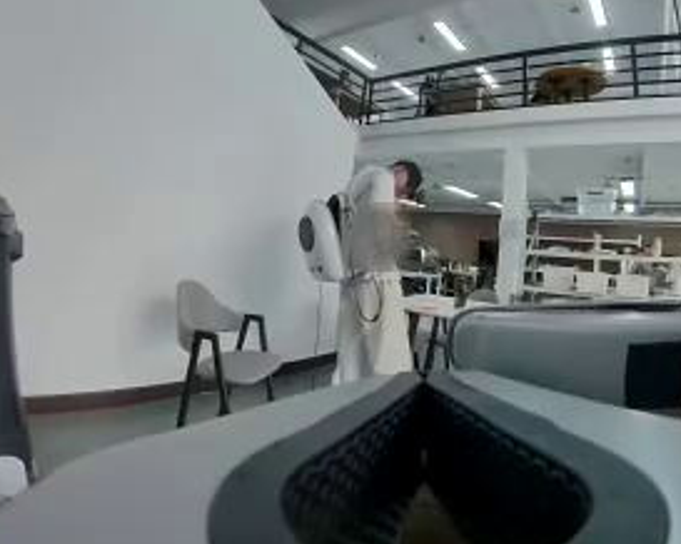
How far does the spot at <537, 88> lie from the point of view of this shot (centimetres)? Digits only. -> 382.8
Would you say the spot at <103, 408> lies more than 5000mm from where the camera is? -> Nope.
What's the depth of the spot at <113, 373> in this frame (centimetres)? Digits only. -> 193.5
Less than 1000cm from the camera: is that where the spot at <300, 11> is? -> Yep.
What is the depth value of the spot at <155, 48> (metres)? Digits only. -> 1.718
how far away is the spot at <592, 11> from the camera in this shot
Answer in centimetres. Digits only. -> 430.5
